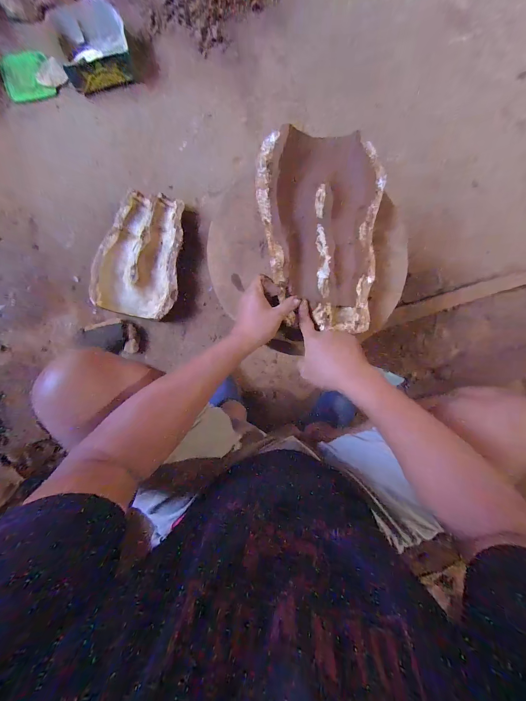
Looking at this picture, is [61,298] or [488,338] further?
[488,338]

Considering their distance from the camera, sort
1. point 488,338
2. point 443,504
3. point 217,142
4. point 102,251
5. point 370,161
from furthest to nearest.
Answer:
point 488,338 → point 217,142 → point 102,251 → point 370,161 → point 443,504

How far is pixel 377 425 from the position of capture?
0.369 meters

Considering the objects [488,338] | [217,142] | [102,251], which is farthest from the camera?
[488,338]

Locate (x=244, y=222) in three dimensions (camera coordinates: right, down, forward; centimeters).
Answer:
(-3.5, -24.4, 48.4)

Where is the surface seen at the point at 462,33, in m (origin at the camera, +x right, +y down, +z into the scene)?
(0.645, -1.028, 0.820)

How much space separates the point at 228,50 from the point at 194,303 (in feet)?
2.684

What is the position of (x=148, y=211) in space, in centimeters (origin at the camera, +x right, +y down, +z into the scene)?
(-32.3, -39.3, 71.3)

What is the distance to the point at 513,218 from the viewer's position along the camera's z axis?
35.53 inches

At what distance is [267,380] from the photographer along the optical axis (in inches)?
30.25

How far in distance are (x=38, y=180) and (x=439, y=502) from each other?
1.161m

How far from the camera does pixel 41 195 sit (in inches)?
28.43

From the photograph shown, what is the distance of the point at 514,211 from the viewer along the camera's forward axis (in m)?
0.902

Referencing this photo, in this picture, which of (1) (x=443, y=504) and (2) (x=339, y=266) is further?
(2) (x=339, y=266)

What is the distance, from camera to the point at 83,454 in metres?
0.280

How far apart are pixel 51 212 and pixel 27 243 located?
0.393 feet

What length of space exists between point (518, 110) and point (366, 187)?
0.974m

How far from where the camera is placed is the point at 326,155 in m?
0.455

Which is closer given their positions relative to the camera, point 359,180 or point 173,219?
point 359,180

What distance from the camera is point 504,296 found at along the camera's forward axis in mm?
870

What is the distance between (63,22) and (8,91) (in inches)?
10.41

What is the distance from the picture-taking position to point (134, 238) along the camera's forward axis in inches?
27.82

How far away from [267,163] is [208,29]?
0.764 metres
